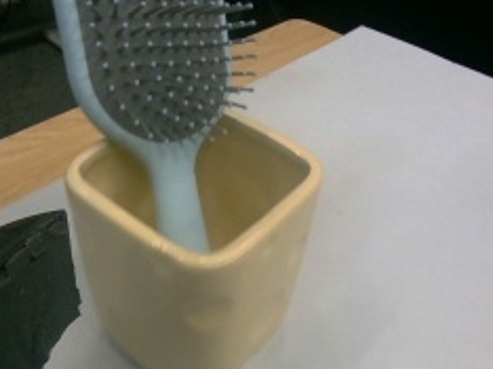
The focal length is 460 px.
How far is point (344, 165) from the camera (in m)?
0.376
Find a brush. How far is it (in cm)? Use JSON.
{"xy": [144, 9], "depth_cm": 17.2}
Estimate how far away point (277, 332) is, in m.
0.259
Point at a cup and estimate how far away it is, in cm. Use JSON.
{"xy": [190, 306], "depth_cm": 16.4}
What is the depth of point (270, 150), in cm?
20.8
